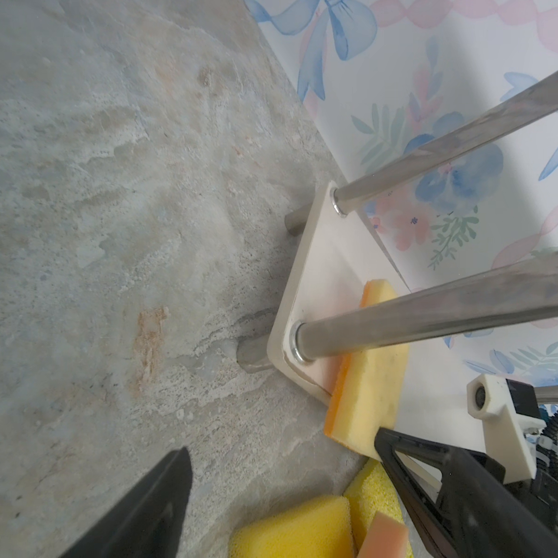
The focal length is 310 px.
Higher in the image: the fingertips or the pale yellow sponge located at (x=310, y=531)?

the fingertips

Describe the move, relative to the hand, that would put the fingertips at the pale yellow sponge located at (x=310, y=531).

3mm left, then 176mm down, then 74mm forward

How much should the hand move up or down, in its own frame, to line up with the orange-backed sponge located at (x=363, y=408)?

88mm down

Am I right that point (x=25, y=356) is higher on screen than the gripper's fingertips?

yes

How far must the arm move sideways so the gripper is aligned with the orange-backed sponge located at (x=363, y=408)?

36mm right

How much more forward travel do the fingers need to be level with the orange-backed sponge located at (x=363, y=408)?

105mm

